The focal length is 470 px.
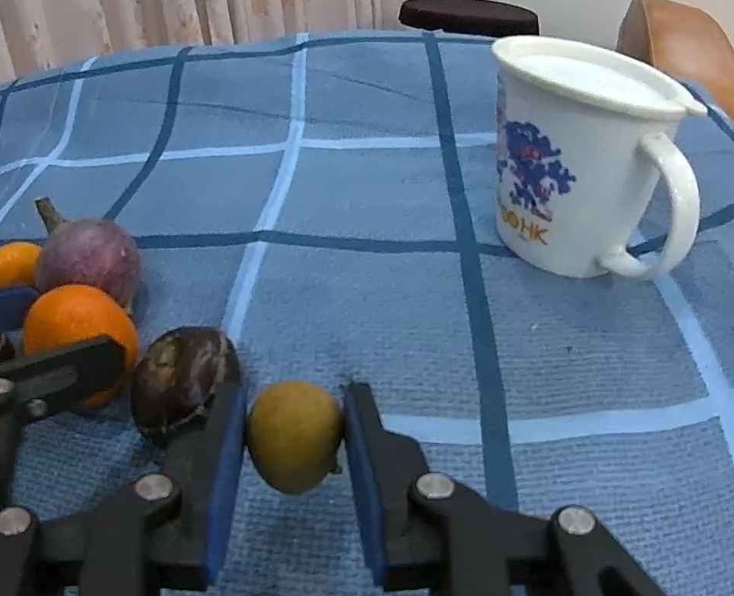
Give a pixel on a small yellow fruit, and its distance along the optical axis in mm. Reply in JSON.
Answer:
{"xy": [295, 435], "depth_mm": 106}

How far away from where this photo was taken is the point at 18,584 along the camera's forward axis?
4.3 cm

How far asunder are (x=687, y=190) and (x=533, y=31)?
1909 mm

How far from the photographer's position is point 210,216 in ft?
0.822

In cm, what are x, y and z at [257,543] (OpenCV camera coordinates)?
(-3.0, 7.5, 12.7)

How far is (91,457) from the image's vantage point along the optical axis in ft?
0.469

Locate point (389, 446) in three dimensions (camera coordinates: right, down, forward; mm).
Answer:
(5, 30, 93)

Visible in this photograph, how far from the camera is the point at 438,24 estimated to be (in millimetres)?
1697

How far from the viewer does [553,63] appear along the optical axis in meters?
0.181

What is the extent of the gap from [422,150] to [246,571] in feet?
0.853

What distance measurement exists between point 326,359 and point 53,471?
11.4 cm

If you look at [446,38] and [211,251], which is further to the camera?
[446,38]

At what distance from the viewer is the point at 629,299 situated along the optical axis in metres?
0.203

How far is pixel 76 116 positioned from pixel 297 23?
5.382 ft

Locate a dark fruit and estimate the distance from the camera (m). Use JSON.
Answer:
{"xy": [186, 385], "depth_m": 0.140}

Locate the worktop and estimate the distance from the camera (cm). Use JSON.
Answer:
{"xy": [574, 369], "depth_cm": 17.7}

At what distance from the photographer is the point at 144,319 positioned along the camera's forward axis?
0.633 feet

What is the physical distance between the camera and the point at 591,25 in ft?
6.045

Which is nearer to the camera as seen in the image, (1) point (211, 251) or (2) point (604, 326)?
(2) point (604, 326)

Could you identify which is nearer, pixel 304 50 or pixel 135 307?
pixel 135 307
